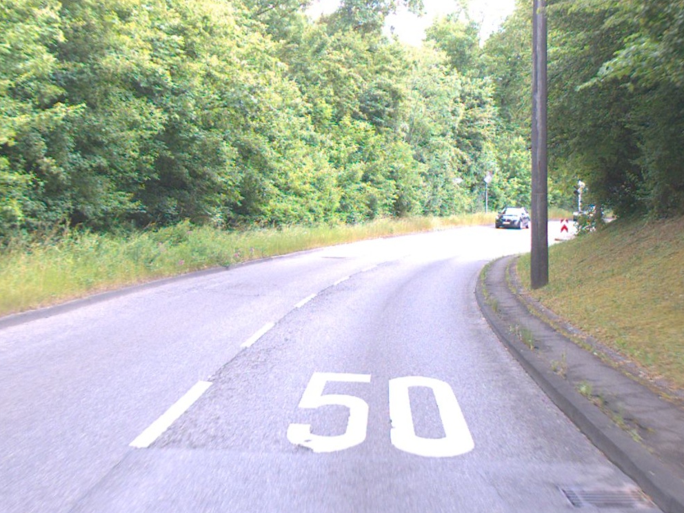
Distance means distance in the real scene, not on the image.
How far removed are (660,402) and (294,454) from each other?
3.18 meters

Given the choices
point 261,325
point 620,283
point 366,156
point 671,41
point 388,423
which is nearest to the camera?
point 388,423

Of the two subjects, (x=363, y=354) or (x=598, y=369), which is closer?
(x=598, y=369)

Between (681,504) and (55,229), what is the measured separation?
17419 millimetres

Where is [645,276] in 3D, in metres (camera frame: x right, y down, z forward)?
(5.07, 0.32, 18.68)

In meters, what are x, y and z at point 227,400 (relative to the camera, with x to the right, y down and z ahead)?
(-1.01, 1.22, 9.90)

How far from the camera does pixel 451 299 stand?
2341 cm

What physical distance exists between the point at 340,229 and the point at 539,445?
134 feet

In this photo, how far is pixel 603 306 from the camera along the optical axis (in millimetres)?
17040

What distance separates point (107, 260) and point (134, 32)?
4.36 metres

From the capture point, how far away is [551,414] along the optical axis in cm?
961

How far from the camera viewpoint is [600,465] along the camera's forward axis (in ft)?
24.4

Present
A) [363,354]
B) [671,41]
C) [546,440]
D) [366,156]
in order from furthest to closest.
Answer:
[366,156] > [363,354] > [671,41] > [546,440]

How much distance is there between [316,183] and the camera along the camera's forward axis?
157ft

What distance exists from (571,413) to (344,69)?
52330mm

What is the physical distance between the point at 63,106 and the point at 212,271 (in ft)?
24.9

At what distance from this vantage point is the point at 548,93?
26.2m

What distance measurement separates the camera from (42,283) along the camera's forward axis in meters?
17.3

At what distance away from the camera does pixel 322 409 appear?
377 inches

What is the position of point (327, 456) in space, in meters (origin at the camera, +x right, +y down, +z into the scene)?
(-0.10, 1.27, 7.51)

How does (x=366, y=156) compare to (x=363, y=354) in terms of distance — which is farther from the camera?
(x=366, y=156)

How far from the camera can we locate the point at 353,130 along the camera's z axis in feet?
178

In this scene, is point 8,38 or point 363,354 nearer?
point 363,354
